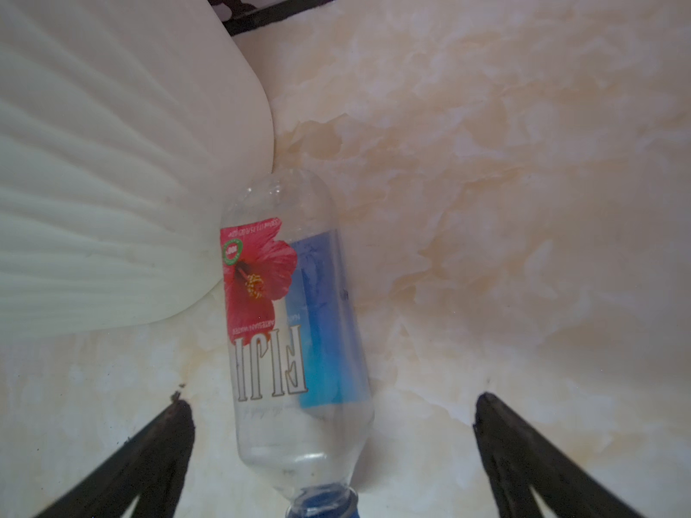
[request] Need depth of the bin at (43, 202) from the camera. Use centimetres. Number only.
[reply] 8.6
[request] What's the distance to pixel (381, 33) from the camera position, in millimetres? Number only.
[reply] 188
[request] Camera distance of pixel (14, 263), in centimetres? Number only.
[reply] 9.0
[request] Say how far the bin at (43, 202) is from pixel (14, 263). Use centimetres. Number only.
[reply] 2.3
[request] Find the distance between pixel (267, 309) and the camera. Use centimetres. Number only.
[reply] 12.4
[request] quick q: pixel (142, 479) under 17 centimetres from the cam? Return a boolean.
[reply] true
